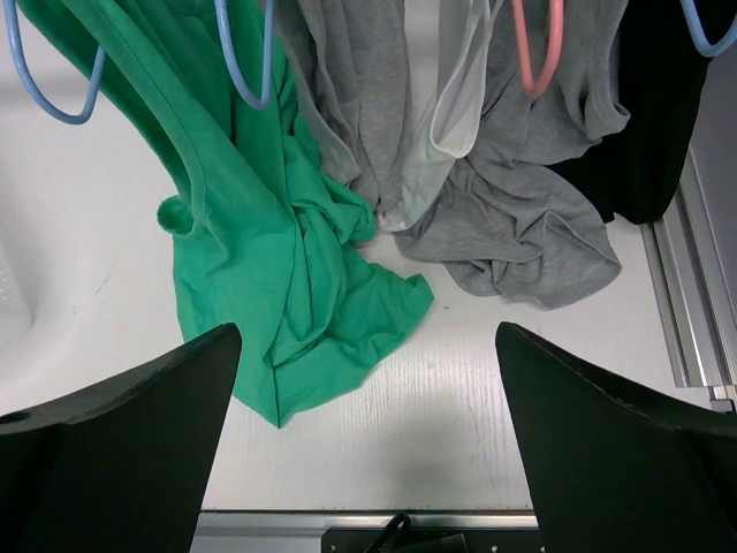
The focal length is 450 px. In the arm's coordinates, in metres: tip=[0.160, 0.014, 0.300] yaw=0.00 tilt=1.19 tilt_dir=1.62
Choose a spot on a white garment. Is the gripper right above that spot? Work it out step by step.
White garment: pixel (446, 133)
Going straight down, the gripper lands at: (410, 391)
Gap right in the picture ~ 0.037 m
Gap up in the picture ~ 0.154 m
Picture right, in the arm's axes = (cos(yaw), sin(yaw)) = (cos(0.00), sin(0.00)) = (1.000, 0.000)
Picture up, in the arm's axes = (-sin(yaw), cos(yaw)) = (0.000, 1.000)
Move = gap right * picture right + gap up * picture up = 0.037 * (1.000, 0.000) + 0.154 * (0.000, 1.000) = (0.037, 0.154) m
New position = tip + move = (0.160, 0.014) + (0.037, 0.154) = (0.197, 0.168) m
Distance to move = sqrt(0.037**2 + 0.154**2) = 0.158 m
Lined up (within 0.02 m)? 0.158 >= 0.02, so no
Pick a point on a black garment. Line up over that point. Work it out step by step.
Black garment: pixel (628, 175)
Going straight down, the gripper lands at: (410, 391)
Gap right in the picture ~ 0.200 m
Gap up in the picture ~ 0.178 m
Picture right, in the arm's axes = (cos(yaw), sin(yaw)) = (cos(0.00), sin(0.00)) = (1.000, 0.000)
Picture up, in the arm's axes = (-sin(yaw), cos(yaw)) = (0.000, 1.000)
Move = gap right * picture right + gap up * picture up = 0.200 * (1.000, 0.000) + 0.178 * (0.000, 1.000) = (0.200, 0.178) m
New position = tip + move = (0.160, 0.014) + (0.200, 0.178) = (0.360, 0.192) m
Distance to move = sqrt(0.200**2 + 0.178**2) = 0.268 m
Lined up already (within 0.02 m)? 0.268 >= 0.02, so no
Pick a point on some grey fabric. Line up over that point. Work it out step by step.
Grey fabric: pixel (341, 51)
Going straight down, the gripper lands at: (410, 391)
Gap right in the picture ~ -0.044 m
Gap up in the picture ~ 0.276 m
Picture right, in the arm's axes = (cos(yaw), sin(yaw)) = (cos(0.00), sin(0.00)) = (1.000, 0.000)
Picture up, in the arm's axes = (-sin(yaw), cos(yaw)) = (0.000, 1.000)
Move = gap right * picture right + gap up * picture up = -0.044 * (1.000, 0.000) + 0.276 * (0.000, 1.000) = (-0.044, 0.276) m
New position = tip + move = (0.160, 0.014) + (-0.044, 0.276) = (0.116, 0.290) m
Distance to move = sqrt((-0.044)**2 + 0.276**2) = 0.279 m
Lined up already (within 0.02 m)? 0.279 >= 0.02, so no
